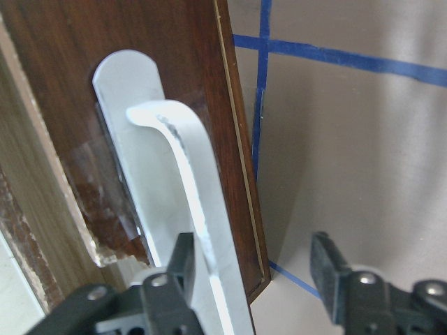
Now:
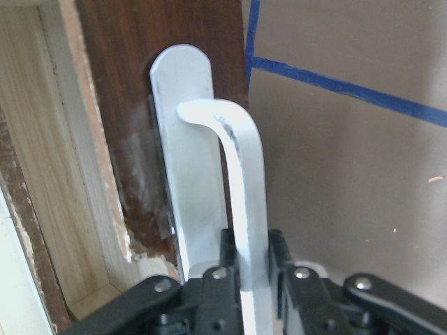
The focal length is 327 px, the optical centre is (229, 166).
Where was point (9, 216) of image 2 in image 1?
[12, 256]
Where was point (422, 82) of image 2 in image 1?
out of view
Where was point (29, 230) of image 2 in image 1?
[37, 269]
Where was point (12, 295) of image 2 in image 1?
out of view
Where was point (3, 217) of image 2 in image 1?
[5, 257]
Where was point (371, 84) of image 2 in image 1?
[421, 58]
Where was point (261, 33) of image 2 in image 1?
[277, 11]
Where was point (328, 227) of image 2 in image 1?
[372, 226]
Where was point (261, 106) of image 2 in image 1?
[283, 96]
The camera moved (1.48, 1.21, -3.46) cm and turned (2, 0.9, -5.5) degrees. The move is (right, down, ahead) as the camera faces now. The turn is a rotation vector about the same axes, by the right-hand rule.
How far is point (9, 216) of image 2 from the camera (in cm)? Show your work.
Same point in image 1: (12, 256)
Lens distortion: small
Corrected for the turn = (12, 256) rotated by (-2, -0.9, 5.5) degrees = (-6, 247)
Parallax in y = 247 - 216 = 31 px
Pixels from centre = 247 - 166 = 81 px
Depth = (focal length * move down - pixels from centre * move ahead) / parallax = (327 * 1.21 - 81 * (-3.46)) / 31 = (395.67 - (-280.26)) / 31 = 675.93 / 31 = 21.8 cm
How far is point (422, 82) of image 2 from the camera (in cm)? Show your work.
Same point in image 1: out of view, so can't triangulate
Depth ≈ 21.0 cm
